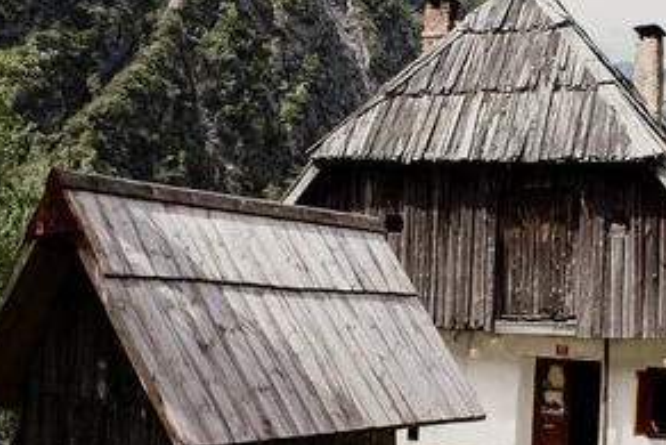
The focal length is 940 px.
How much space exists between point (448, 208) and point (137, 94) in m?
52.5

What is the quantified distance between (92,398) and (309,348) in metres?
2.27

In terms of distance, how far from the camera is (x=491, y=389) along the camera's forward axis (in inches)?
759

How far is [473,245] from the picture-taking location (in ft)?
61.8

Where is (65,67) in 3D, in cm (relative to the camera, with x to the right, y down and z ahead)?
(-1776, -1031, 6757)

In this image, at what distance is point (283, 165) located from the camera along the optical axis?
76.2 m

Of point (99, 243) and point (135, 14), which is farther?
point (135, 14)

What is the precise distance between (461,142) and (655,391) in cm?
635

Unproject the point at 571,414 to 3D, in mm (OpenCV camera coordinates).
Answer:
(5025, 4046, 19199)

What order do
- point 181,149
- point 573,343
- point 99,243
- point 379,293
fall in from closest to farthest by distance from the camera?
point 99,243 < point 379,293 < point 573,343 < point 181,149

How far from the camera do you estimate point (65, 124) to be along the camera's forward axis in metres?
64.9

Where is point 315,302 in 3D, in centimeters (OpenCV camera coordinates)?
(-18, 92, 1084)

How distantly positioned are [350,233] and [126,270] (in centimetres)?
393

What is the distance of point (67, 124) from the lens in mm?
64540

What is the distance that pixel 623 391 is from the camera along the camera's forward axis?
18.1 meters

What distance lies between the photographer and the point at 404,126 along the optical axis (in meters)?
19.5

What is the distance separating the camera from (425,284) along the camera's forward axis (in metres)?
19.2

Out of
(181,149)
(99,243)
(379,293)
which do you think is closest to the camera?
(99,243)

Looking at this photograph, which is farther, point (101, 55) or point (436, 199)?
point (101, 55)

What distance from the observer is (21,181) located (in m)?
29.4

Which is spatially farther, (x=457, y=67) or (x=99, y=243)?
(x=457, y=67)

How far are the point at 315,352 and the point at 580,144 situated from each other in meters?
9.11

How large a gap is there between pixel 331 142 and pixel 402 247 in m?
2.64
